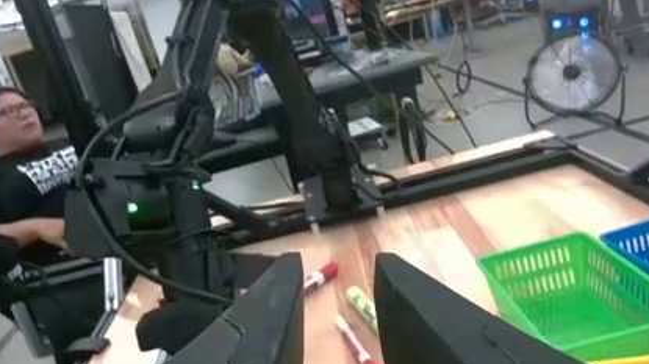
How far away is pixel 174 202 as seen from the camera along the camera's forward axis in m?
0.426

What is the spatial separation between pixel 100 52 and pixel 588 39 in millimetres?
3595

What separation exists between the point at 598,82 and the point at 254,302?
3.704 m

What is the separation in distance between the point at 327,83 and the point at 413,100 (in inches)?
19.14

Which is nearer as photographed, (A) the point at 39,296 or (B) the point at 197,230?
(B) the point at 197,230

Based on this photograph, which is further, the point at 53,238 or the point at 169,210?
the point at 53,238

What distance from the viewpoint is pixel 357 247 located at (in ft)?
2.394

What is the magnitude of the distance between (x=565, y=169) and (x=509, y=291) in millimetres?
361

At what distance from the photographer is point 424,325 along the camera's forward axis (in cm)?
7.7

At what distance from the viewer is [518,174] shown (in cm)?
82.7

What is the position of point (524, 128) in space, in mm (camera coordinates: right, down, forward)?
(1285, -343, 3369)

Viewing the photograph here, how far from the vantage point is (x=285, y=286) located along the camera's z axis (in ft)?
0.285

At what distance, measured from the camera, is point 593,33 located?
3333mm

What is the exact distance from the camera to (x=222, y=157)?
48.10 inches

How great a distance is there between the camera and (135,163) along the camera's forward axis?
40.9 cm

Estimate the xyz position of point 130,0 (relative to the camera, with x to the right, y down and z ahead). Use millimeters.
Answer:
(-1739, -1623, 4417)

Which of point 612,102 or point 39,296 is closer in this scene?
point 39,296
